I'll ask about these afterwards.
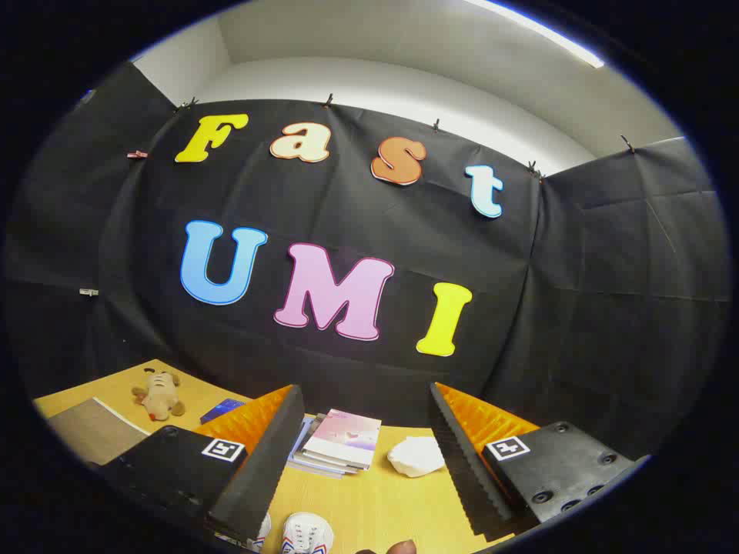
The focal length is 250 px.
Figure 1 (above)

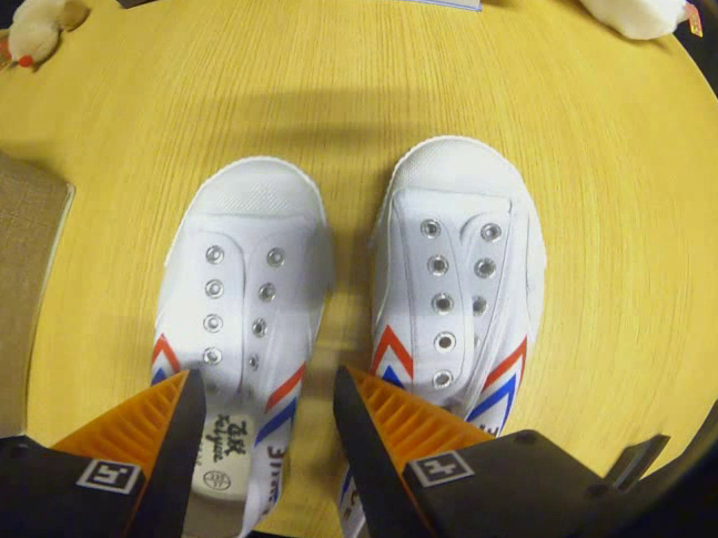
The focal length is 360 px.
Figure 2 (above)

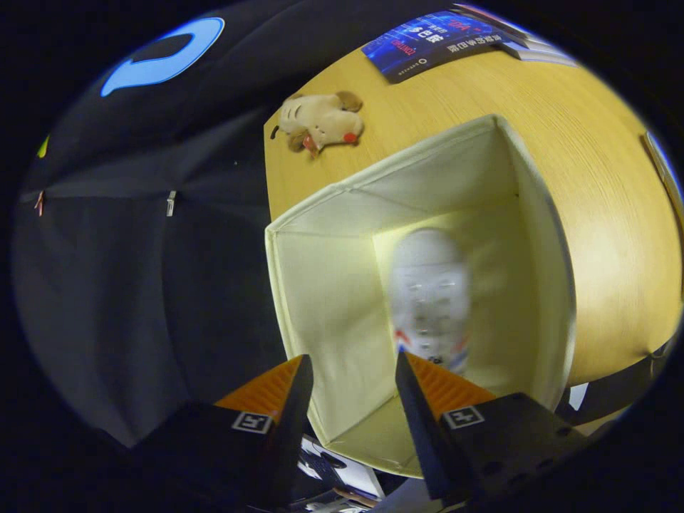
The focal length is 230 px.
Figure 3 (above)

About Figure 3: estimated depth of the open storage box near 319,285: 22.8 cm
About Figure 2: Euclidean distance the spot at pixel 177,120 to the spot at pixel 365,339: 22.0 cm
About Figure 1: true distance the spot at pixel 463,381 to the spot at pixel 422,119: 129.0 cm
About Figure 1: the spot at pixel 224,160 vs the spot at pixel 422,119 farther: the spot at pixel 422,119
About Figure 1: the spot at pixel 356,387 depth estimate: 77.5 cm
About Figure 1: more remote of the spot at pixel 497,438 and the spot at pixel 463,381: the spot at pixel 463,381
